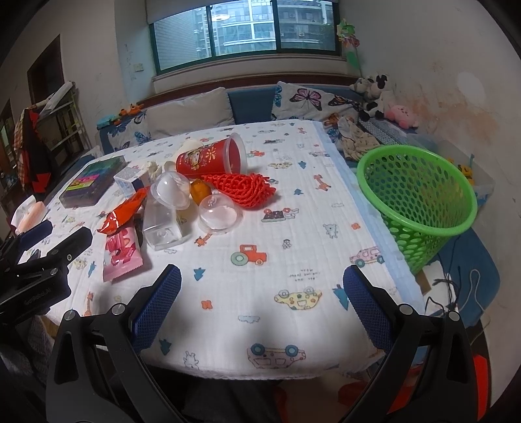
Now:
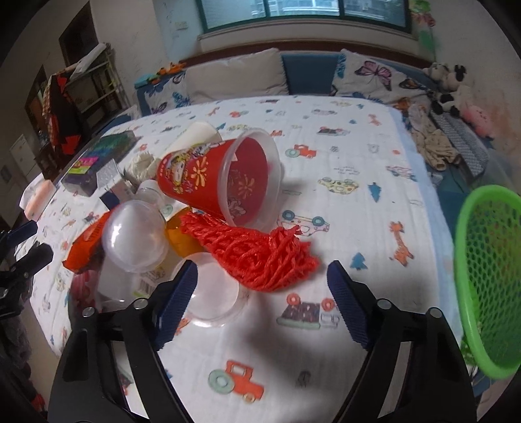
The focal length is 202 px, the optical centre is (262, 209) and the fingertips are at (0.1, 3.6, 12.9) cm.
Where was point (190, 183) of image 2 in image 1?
[205, 160]
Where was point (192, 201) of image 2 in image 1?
[204, 171]
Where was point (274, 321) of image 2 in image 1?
[260, 221]
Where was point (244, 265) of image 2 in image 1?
[241, 189]
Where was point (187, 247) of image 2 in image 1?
[205, 193]
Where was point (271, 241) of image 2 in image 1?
[254, 179]
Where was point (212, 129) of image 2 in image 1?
[199, 143]
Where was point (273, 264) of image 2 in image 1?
[256, 190]
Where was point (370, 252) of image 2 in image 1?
[304, 188]
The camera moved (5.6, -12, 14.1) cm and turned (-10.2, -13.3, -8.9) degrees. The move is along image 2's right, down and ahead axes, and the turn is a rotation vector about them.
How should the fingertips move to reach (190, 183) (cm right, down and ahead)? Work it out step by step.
Same point in image 1: (205, 160)
Lens distortion: small
With the camera's turn undone = (205, 160) rotated by (10.2, 13.3, 8.9) degrees = (262, 117)
Shift in x = 262 - 190 = 72 px
Pixels from centre = 262 - 262 = 0 px
Depth = (focal length · move right - pixels from centre · move ahead) / shift = (202 · 5.6 - 0 · 14.1) / 72 = (1131.2 - 0) / 72 = 1131.2 / 72 = 15.7 cm
Right of the camera ≈ -5.9 cm
Down from the camera ≈ -2.2 cm
Offset = (right, down, depth) - fingertips = (-5.9, -2.2, 15.7) - (0.1, 3.6, 12.9) = (-6.0, -5.8, 2.8) cm
Would the fingertips close on that exact spot? no
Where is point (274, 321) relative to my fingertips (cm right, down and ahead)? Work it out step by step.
Same point in image 1: (260, 221)
Lens distortion: too large to triangulate
Depth ≈ 14.4 cm
Right of the camera ≈ 1.0 cm
Down from the camera ≈ 9.0 cm
Offset = (right, down, depth) - fingertips = (1.0, 9.0, 14.4) - (0.1, 3.6, 12.9) = (0.9, 5.4, 1.5) cm
Would the fingertips close on that exact spot? no
